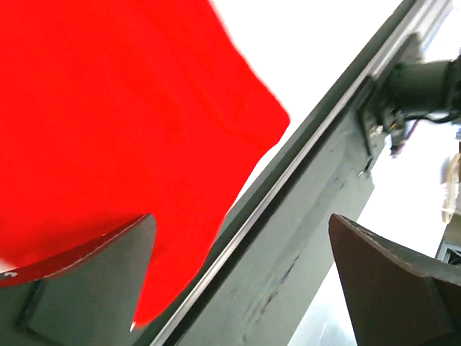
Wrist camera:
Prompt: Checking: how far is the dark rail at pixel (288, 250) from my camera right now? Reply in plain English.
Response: The dark rail at pixel (288, 250) sits about 27.7 cm away.

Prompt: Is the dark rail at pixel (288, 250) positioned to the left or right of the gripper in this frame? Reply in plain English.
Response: Right, as far as I can tell.

